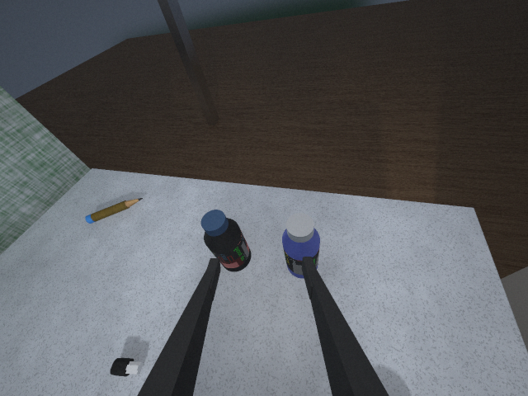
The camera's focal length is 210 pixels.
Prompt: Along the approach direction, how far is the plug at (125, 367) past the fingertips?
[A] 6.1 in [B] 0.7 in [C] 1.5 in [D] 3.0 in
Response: C

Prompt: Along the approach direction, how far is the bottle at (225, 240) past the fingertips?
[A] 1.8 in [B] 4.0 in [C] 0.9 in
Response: B

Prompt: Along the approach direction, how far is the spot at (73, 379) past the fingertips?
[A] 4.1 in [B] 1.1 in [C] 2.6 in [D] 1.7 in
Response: D

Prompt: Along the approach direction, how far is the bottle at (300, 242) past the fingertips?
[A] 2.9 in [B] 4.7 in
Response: A

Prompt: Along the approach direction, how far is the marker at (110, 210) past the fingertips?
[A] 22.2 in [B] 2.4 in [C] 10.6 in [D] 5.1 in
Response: C

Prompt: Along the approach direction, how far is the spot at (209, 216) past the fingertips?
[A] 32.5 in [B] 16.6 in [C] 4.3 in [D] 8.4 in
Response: C

